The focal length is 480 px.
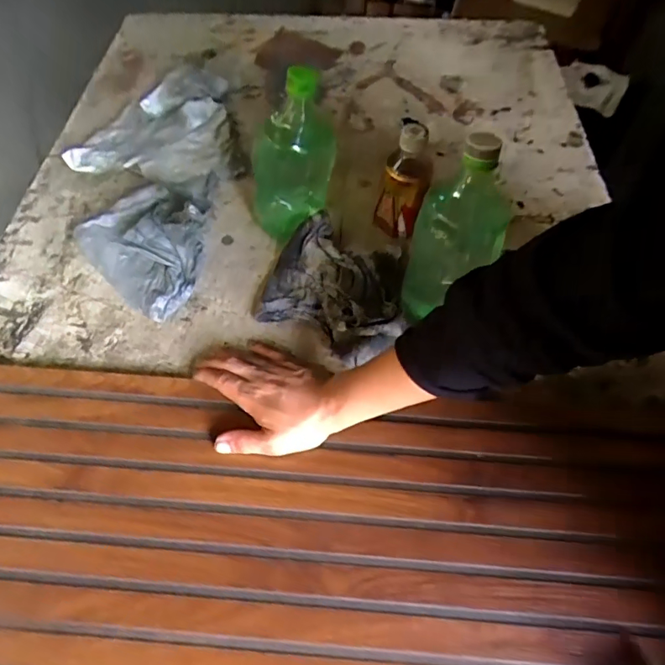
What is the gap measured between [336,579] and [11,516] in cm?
28.0

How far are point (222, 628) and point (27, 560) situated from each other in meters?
0.171

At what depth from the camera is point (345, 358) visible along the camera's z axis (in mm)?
495

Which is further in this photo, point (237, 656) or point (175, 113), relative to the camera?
point (175, 113)

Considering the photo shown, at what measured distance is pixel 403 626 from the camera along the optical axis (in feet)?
1.209

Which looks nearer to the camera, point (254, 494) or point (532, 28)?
point (254, 494)

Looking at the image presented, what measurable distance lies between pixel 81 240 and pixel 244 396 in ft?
1.047

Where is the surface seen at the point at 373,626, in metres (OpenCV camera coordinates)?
(0.031, 0.225, 0.368)

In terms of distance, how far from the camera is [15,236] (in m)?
0.616

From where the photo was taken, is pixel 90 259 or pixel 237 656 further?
pixel 90 259

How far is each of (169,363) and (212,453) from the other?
12.3 cm

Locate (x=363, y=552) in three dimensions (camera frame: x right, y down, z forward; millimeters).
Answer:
(26, 181, 398)

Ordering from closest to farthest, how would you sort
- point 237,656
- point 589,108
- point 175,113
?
point 237,656 → point 175,113 → point 589,108

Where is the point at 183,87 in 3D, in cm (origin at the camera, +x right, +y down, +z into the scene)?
(-24.0, -39.4, 77.7)

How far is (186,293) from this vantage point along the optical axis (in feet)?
1.767

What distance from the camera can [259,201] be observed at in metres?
0.582

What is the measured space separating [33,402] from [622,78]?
259.7 cm

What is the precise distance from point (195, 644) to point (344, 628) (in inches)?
4.44

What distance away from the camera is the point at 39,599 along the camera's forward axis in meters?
0.377

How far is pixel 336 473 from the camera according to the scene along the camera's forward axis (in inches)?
16.98

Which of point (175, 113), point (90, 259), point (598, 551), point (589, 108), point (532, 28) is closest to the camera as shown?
point (598, 551)

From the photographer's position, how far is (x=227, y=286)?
0.571 m

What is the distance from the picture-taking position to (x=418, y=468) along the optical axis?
0.438 metres
